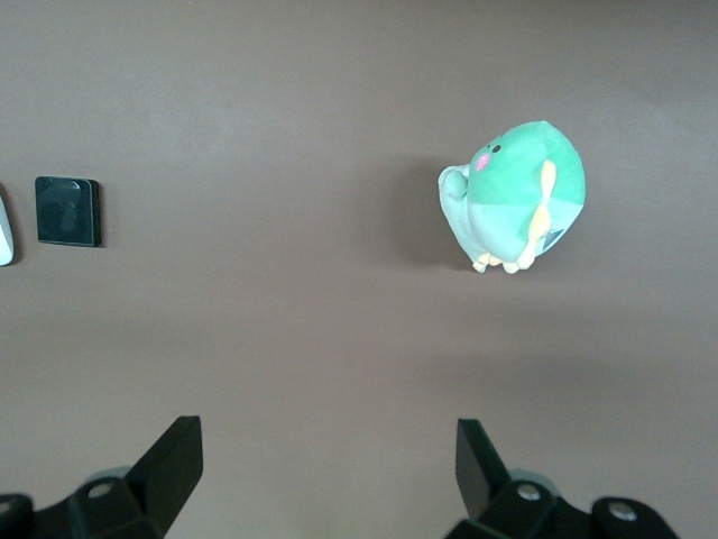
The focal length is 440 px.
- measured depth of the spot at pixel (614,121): 21in
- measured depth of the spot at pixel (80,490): 4in
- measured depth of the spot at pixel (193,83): 21in
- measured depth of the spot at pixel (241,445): 24in
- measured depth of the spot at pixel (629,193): 21in
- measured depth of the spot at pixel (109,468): 24in
